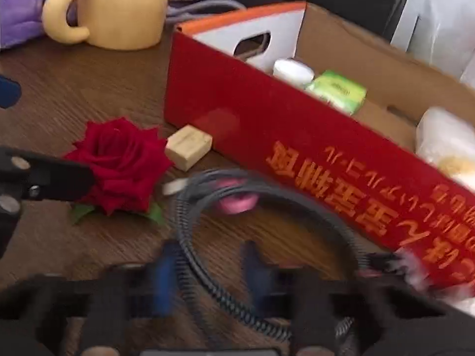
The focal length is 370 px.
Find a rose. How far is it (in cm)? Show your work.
Position in the image: (124, 157)
Edges: (95, 205), (135, 125)
Size in the image = √((135 − 95)² + (205 − 125)²) = 89 px
Actual size ≈ 4.8 cm
Distance = focal length × actual size ÷ size in the image = 370 × 4.8 ÷ 89 = 20.0 cm
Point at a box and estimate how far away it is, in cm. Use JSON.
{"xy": [354, 163], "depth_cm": 19.2}
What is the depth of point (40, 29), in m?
0.336
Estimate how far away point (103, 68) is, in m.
0.321
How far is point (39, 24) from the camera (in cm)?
33.2
